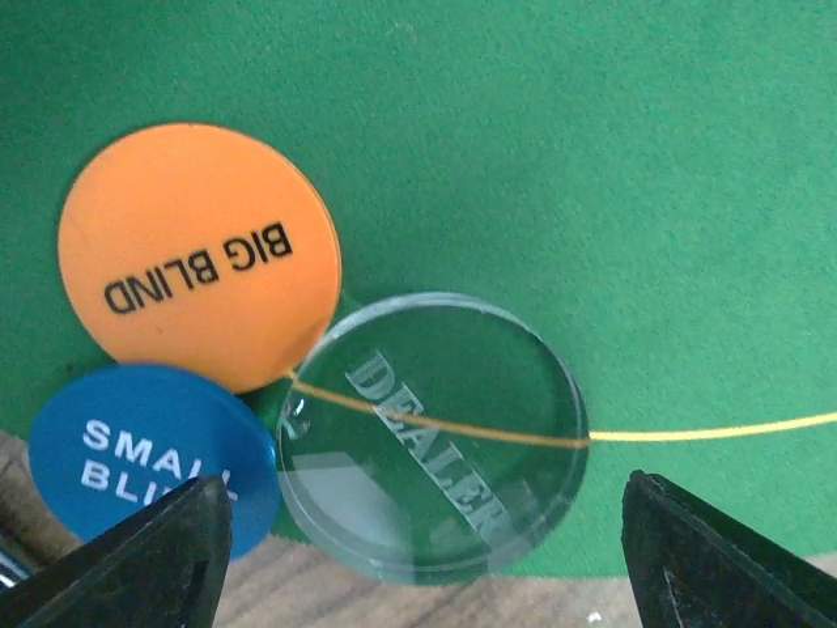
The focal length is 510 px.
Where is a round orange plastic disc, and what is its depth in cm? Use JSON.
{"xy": [199, 249], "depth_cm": 9.0}
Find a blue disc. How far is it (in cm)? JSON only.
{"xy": [123, 435], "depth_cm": 9.7}
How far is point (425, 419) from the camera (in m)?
0.105
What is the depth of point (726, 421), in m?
0.110
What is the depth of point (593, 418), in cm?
10.8
